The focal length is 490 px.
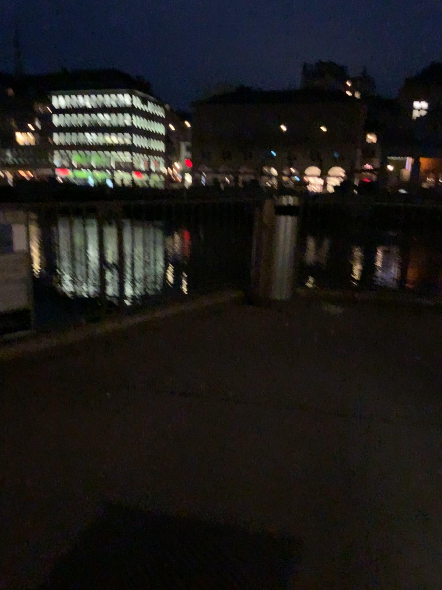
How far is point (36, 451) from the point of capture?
2.42 m

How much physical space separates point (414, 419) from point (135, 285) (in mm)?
2557

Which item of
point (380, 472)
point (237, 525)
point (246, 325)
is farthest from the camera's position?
point (246, 325)

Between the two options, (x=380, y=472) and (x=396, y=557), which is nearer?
(x=396, y=557)

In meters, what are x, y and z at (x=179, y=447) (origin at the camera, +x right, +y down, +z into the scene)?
(-0.21, 0.81, 2.48)

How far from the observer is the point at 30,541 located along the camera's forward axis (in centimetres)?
186

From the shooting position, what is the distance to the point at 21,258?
143 inches

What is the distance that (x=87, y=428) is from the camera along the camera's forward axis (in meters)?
2.65

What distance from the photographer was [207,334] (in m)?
4.28

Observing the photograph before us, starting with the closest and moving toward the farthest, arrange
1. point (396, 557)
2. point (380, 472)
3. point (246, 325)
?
point (396, 557), point (380, 472), point (246, 325)

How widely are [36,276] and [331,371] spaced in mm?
2292

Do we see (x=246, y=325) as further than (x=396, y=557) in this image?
Yes

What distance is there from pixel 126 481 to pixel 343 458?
3.42 feet

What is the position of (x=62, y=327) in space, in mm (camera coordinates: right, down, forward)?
(-1276, 313, 3938)

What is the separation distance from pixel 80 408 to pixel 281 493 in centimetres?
133

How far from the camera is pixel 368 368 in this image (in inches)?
142

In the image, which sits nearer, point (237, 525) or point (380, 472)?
point (237, 525)

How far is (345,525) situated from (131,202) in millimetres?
3048

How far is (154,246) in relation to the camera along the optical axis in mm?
4461

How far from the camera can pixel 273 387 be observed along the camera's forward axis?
321cm

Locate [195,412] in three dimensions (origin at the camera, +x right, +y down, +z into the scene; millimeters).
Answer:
(-142, 720, 2832)

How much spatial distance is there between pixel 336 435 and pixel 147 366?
1514 mm

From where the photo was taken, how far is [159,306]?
469cm
